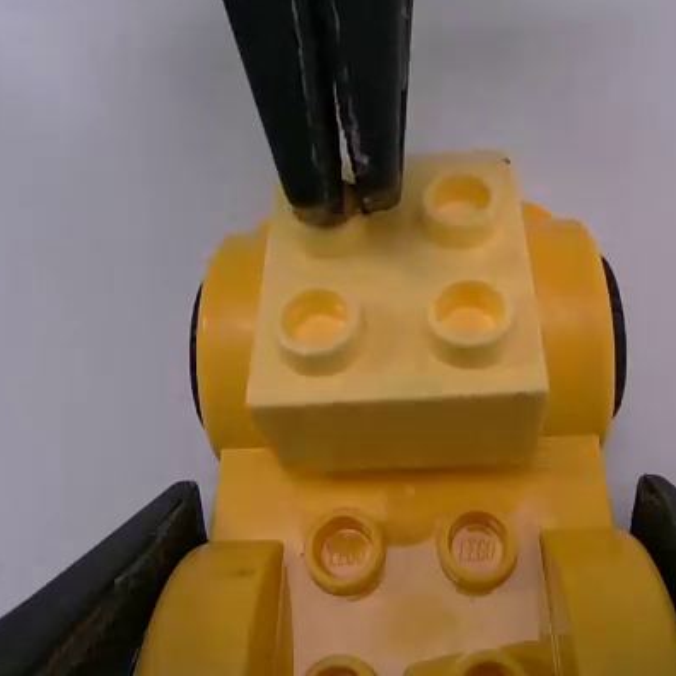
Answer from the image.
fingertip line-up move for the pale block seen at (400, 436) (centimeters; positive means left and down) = (+0.3, -2.3)
